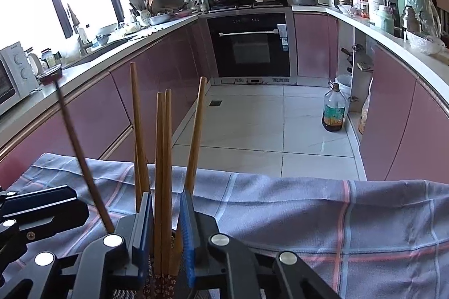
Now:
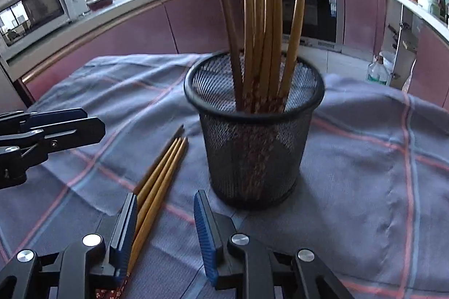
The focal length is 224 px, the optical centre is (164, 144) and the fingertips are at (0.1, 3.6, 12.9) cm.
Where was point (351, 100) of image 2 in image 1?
[277, 216]
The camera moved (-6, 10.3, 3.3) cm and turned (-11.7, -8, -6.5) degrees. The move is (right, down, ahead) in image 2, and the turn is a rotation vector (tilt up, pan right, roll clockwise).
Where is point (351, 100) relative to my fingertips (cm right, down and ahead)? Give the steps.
In image 1: (277, 216)
Lens distortion: too large to triangulate
Depth ≈ 18.2 cm
Right of the camera ≈ 21.0 cm
Down from the camera ≈ -4.9 cm
From the fingertips = (right, down, depth) - fingertips = (21.0, -4.9, 18.2) - (0.1, 3.6, 12.9) = (20.9, -8.5, 5.3) cm
If I closed now, would that point be between the fingertips? no
